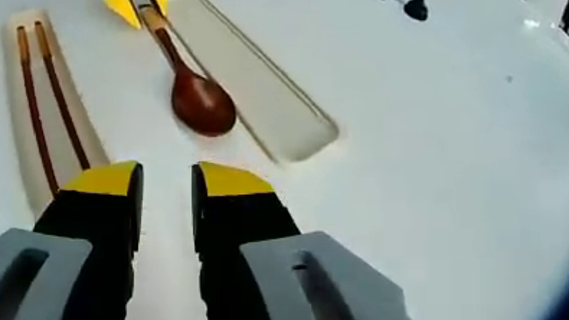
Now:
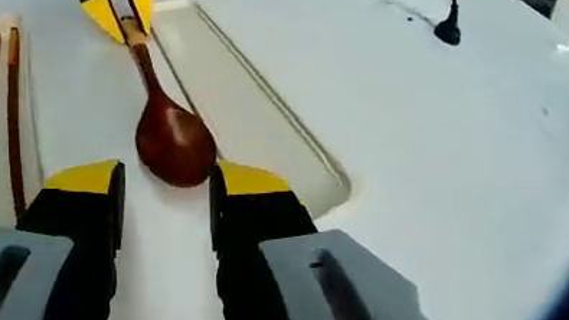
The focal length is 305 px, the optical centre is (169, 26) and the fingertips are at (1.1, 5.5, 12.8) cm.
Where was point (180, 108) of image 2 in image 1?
[202, 78]
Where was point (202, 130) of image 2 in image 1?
[223, 94]
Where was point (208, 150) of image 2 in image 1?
[229, 109]
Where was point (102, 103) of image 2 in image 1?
[136, 81]
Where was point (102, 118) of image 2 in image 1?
[140, 94]
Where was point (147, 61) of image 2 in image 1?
[168, 42]
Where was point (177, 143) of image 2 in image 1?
[206, 106]
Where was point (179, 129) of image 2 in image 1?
[205, 94]
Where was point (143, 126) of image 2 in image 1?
[178, 95]
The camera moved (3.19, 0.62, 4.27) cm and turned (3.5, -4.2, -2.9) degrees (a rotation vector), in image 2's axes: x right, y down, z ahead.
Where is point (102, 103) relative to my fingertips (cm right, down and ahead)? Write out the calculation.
In image 1: (136, 81)
Lens distortion: small
With the camera's turn undone = (136, 81) rotated by (-3.5, 4.2, 2.9) degrees = (155, 99)
Shift in x = 155 - 102 = 53 px
Pixels from centre = 155 - 169 = -14 px
Depth = (focal length × move right - pixels from centre × move ahead) / shift = (305 × 3.19 - (-14) × 4.27) / 53 = (972.95 - (-59.78)) / 53 = 1032.73 / 53 = 19.5 cm
Right of the camera ≈ -4.4 cm
Down from the camera ≈ 5.1 cm
From the fingertips = (right, down, depth) - fingertips = (-4.4, 5.1, 19.5) - (1.1, 5.5, 12.8) = (-5.5, -0.4, 6.7) cm
If I closed now, would that point be between the fingertips? no
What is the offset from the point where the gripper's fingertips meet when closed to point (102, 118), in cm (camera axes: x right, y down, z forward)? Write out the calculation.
In image 1: (140, 94)
Lens distortion: small
With the camera's turn undone = (140, 94) rotated by (-3.5, 4.2, 2.9) degrees = (158, 112)
Shift in x = 158 - 102 = 56 px
Pixels from centre = 158 - 169 = -11 px
Depth = (focal length × move right - pixels from centre × move ahead) / shift = (305 × 3.19 - (-11) × 4.27) / 56 = (972.95 - (-46.97)) / 56 = 1019.92 / 56 = 18.2 cm
Right of the camera ≈ -4.2 cm
Down from the camera ≈ 5.8 cm
From the fingertips = (right, down, depth) - fingertips = (-4.2, 5.8, 18.2) - (1.1, 5.5, 12.8) = (-5.3, 0.3, 5.4) cm
If I closed now, would that point be between the fingertips? no
